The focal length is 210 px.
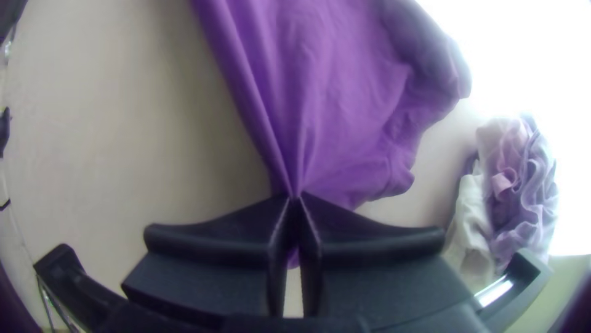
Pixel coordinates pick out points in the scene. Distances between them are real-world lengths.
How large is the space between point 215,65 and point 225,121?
1.67 inches

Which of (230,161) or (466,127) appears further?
(466,127)

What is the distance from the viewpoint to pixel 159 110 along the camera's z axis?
12.6cm

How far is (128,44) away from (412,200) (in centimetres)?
29.8

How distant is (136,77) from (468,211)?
1.035 feet

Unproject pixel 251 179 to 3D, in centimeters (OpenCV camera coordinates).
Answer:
(-3.1, 2.6, 14.1)

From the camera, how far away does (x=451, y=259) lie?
0.155m

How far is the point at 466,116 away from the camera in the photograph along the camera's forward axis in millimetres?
242

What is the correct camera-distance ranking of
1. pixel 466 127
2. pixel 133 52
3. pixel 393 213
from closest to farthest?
pixel 133 52 → pixel 393 213 → pixel 466 127

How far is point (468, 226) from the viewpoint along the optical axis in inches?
5.60

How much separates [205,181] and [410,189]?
18.3 cm

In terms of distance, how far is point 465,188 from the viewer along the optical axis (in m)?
0.166

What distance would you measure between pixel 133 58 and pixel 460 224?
32.8cm

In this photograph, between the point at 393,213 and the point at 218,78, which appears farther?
the point at 393,213

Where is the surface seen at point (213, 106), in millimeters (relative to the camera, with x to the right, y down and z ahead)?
(-58, -24, 139)

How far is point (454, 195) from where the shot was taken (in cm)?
21.0

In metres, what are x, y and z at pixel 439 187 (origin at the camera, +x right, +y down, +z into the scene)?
(0.166, 0.053, 0.201)

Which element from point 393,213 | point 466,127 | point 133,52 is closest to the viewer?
point 133,52

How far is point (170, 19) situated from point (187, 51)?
0.135 feet

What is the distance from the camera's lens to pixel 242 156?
141 millimetres

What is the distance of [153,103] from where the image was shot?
125 millimetres

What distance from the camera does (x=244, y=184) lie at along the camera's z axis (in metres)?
0.139

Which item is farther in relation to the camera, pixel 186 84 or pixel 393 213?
pixel 393 213
